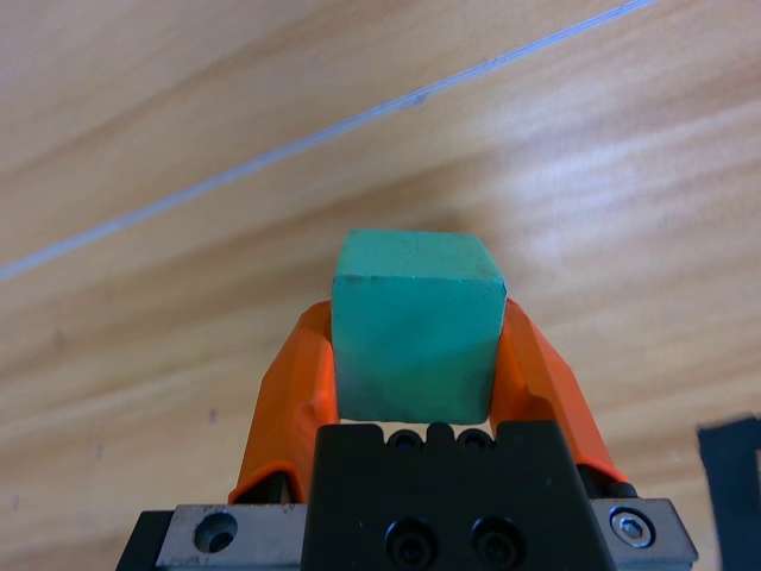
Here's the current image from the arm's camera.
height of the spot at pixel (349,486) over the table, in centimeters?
10.4 cm.
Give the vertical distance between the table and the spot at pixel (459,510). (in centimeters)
10.6 cm.
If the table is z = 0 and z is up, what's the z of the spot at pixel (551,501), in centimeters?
10.4 cm.
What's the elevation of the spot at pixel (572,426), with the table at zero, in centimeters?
7.9 cm.
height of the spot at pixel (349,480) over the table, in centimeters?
10.3 cm.
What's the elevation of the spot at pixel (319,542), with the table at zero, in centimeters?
11.3 cm.
